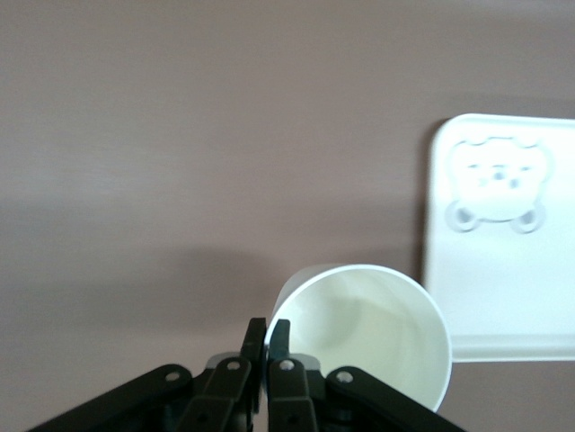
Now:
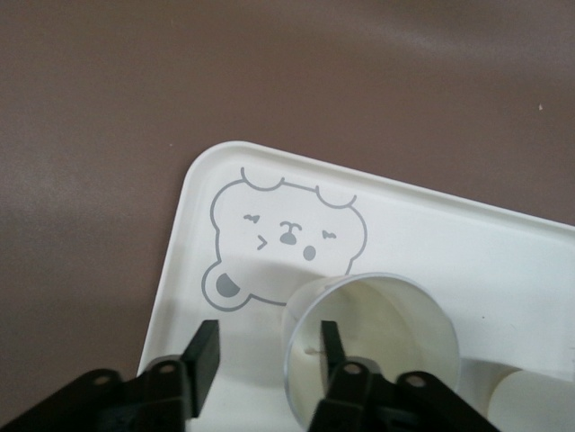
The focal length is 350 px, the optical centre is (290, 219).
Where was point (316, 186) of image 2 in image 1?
[512, 135]
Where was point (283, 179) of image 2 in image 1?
[490, 135]
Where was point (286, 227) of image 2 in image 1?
[495, 168]
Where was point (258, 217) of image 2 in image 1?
[476, 165]
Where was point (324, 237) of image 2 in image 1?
[522, 170]
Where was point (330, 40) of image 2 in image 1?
[507, 17]
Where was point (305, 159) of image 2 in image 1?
[507, 117]
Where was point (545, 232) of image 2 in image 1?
out of view
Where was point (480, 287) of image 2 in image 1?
out of view
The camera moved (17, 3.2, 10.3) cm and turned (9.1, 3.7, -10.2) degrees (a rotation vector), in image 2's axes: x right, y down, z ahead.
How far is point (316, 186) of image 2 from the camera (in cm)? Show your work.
Same point in image 1: (512, 135)
Lens distortion: small
Corrected for the turn = (512, 135) rotated by (-9.1, -3.7, 10.2) degrees = (484, 230)
Parallax in x = 484 - 316 = 168 px
Pixels from centre = 484 - 290 = 194 px
Depth = (focal length * move right - pixels from centre * move ahead) / parallax = (350 * 17 - 194 * 10.3) / 168 = (5950 - 1998.2) / 168 = 3951.8 / 168 = 23.5 cm
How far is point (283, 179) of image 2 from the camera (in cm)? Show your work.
Same point in image 1: (490, 135)
Lens distortion: small
Corrected for the turn = (490, 135) rotated by (-9.1, -3.7, 10.2) degrees = (464, 226)
Parallax in x = 464 - 283 = 181 px
Pixels from centre = 464 - 290 = 174 px
Depth = (focal length * move right - pixels from centre * move ahead) / parallax = (350 * 17 - 174 * 10.3) / 181 = (5950 - 1792.2) / 181 = 4157.8 / 181 = 23.0 cm
